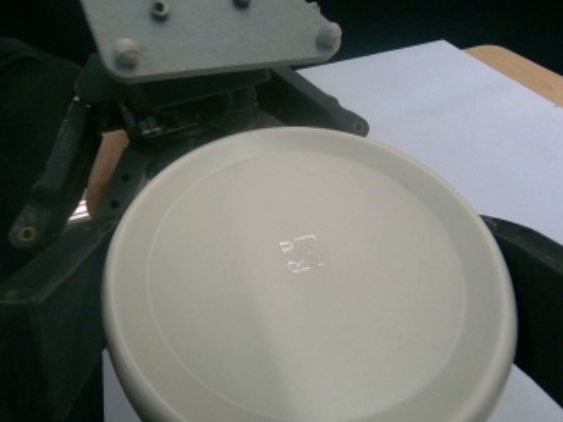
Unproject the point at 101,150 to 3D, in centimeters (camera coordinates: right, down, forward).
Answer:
(-7.0, -2.4, 14.4)

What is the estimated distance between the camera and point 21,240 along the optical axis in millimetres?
118

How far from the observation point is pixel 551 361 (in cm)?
7.1

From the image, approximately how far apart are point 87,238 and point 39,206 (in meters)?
0.060

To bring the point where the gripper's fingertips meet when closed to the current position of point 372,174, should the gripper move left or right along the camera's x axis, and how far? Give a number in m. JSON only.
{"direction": "right", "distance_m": 0.019}

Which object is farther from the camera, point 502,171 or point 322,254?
point 502,171

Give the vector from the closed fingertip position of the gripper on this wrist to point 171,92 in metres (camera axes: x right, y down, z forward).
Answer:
(-0.038, -0.045, 0.009)

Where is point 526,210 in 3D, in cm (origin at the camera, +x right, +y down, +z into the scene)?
(20.5, -0.1, 33.1)

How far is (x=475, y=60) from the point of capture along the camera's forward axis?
1.712 feet

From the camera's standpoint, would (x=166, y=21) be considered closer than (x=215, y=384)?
No

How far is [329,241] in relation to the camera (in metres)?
0.080

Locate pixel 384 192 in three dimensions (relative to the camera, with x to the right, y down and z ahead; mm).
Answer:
(23, -4, 89)

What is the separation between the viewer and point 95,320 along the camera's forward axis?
73 millimetres

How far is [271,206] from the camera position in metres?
0.084

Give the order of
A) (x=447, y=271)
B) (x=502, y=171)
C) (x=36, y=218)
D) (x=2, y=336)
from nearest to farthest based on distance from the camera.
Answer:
(x=2, y=336), (x=447, y=271), (x=36, y=218), (x=502, y=171)

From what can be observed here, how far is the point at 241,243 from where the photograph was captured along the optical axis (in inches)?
3.07

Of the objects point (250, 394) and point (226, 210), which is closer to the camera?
point (250, 394)

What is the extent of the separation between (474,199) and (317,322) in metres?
0.320

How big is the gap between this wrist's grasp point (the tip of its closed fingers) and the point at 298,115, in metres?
0.068

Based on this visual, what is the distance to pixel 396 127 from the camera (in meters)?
0.419

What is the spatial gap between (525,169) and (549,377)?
352mm

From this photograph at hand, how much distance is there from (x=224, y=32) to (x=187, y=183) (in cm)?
4.4

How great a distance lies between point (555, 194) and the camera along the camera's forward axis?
344mm

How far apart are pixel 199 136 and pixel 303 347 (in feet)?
0.329

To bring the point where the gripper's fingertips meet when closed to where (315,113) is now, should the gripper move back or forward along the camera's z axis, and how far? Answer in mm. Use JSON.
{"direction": "forward", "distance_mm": 47}

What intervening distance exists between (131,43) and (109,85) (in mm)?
43

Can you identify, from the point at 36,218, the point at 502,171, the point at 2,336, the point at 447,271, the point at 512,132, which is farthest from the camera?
the point at 512,132
